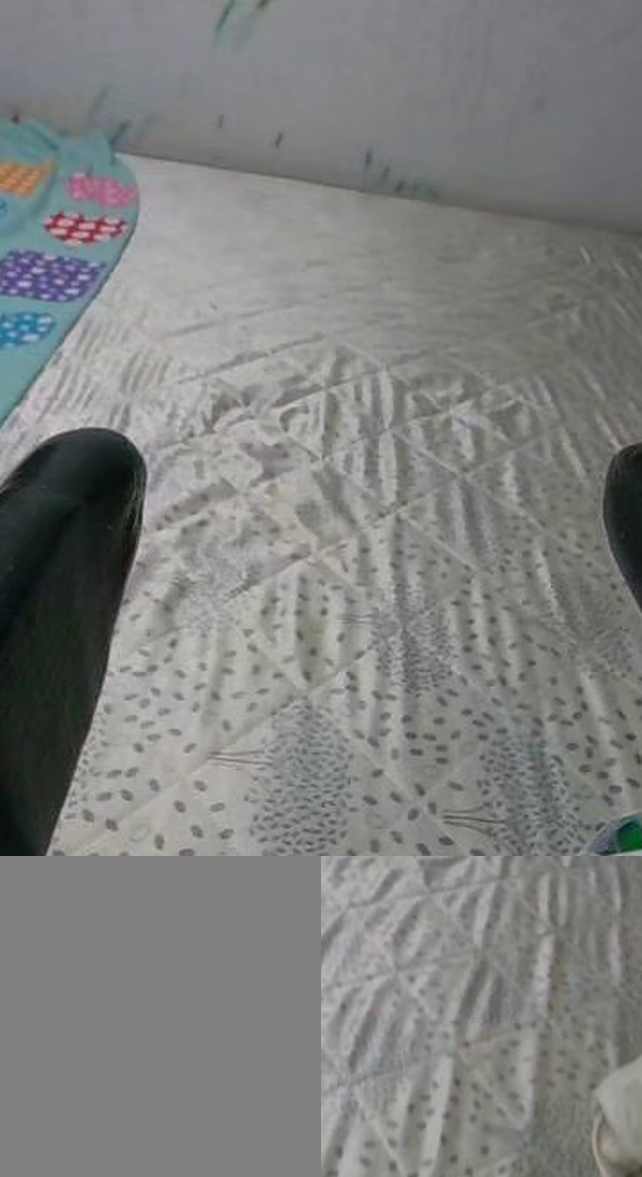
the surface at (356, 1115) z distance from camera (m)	0.48
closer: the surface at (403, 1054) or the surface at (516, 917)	surface at (403, 1054)
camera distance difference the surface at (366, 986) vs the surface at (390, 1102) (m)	0.08
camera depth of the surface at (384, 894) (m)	0.67
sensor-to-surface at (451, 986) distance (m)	0.60
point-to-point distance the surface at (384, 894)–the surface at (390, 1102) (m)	0.26
